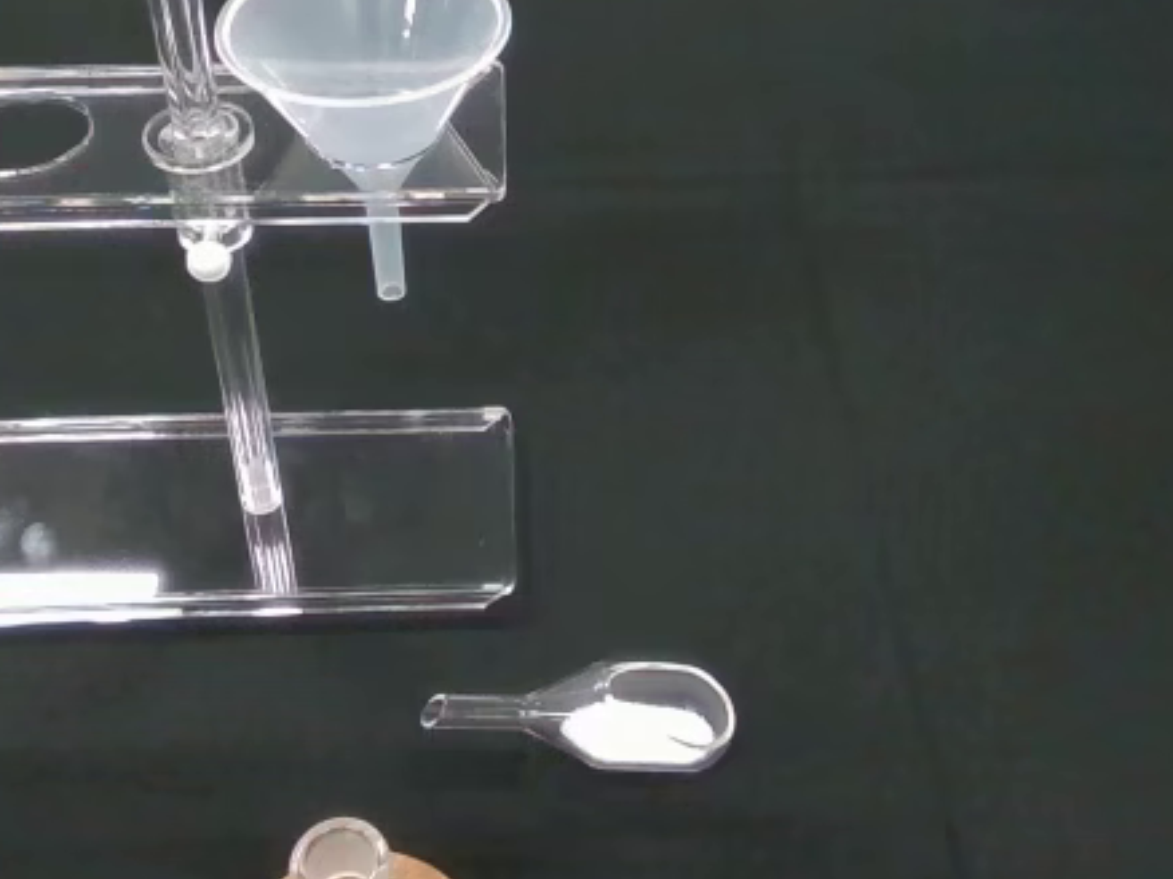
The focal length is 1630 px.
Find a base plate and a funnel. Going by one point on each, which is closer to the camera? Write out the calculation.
Base plate: pixel (25, 518), depth ~ 64.2 cm
Funnel: pixel (365, 41), depth ~ 53.2 cm
Compare the depths: 53.2 < 64.2
Closer: funnel
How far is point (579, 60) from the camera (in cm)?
88.8
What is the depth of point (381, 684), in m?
0.582
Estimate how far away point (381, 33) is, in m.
0.532
